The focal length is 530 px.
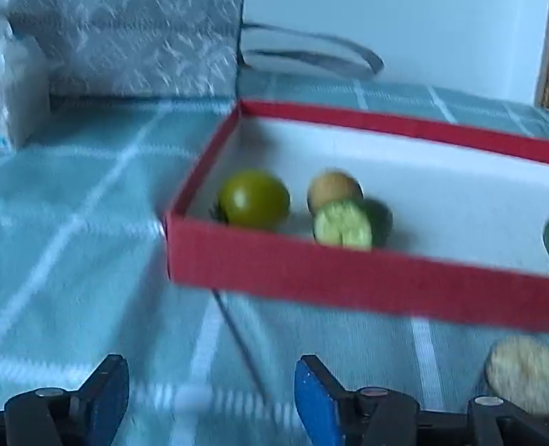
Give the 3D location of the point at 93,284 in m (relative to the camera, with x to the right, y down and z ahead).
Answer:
(-0.082, 0.028, 0.229)

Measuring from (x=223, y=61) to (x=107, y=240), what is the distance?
0.832 feet

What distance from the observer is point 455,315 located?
8.74 inches

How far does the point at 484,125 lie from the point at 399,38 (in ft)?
0.927

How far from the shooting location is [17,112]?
0.349m

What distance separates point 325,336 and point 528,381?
8.7cm

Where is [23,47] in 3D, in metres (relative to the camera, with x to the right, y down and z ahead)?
(-0.189, -0.138, 0.356)

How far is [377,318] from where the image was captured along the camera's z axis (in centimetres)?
22.7

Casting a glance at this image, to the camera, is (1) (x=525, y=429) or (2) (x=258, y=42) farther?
(2) (x=258, y=42)

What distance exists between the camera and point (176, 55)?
0.453 m

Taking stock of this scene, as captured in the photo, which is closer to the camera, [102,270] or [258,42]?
[102,270]

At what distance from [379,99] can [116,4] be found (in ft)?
0.908

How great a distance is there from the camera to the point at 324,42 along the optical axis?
0.551m

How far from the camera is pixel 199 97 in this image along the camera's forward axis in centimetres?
46.2

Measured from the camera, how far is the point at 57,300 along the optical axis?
8.53 inches

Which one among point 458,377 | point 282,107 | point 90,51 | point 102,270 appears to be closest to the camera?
point 458,377

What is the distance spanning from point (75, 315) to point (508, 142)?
326 mm

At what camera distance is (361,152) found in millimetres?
379

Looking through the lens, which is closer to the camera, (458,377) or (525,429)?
(525,429)

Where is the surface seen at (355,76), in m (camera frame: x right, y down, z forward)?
(0.097, -0.169, 0.593)

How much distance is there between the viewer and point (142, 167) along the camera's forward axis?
1.115ft

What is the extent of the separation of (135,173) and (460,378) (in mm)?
232

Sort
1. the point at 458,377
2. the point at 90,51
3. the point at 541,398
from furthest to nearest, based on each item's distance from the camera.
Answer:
1. the point at 90,51
2. the point at 458,377
3. the point at 541,398
